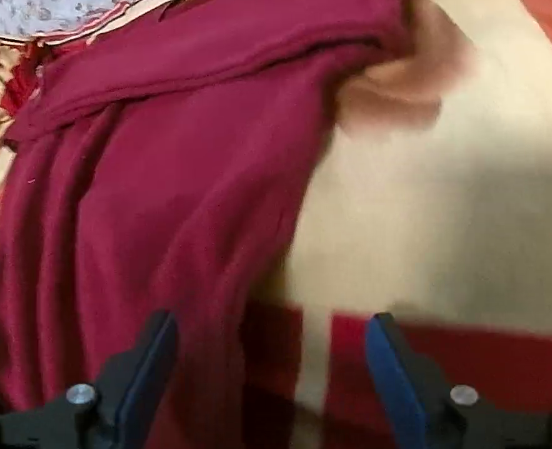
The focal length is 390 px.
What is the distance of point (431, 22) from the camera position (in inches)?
7.57

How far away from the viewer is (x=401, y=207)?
0.485 feet

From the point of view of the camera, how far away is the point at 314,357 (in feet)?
0.454

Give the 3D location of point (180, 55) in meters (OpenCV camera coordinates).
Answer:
(-0.065, -0.117, 0.241)

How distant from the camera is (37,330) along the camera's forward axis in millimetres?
204

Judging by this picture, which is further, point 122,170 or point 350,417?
point 122,170

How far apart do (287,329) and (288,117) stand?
0.093m

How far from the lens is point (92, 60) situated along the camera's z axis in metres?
0.311

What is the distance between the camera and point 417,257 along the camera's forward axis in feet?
0.451

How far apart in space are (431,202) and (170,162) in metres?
0.137

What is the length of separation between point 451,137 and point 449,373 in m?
0.096

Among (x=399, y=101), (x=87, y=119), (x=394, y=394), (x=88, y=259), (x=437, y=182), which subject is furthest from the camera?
(x=87, y=119)

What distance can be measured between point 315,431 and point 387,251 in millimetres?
75

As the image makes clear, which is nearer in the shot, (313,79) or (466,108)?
(466,108)

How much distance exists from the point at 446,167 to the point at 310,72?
0.079 metres

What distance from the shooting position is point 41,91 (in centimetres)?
32.7

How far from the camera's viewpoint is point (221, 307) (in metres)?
0.143

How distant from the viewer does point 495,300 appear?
12.0cm

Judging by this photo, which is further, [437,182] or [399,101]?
[399,101]

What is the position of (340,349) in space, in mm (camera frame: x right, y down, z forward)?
(24, 46, 136)

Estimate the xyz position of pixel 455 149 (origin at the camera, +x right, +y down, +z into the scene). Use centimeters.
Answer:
(7.6, -3.2, 14.8)

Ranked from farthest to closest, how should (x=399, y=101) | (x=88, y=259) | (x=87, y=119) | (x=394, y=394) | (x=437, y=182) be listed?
1. (x=87, y=119)
2. (x=88, y=259)
3. (x=399, y=101)
4. (x=437, y=182)
5. (x=394, y=394)

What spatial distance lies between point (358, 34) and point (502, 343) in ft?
0.492
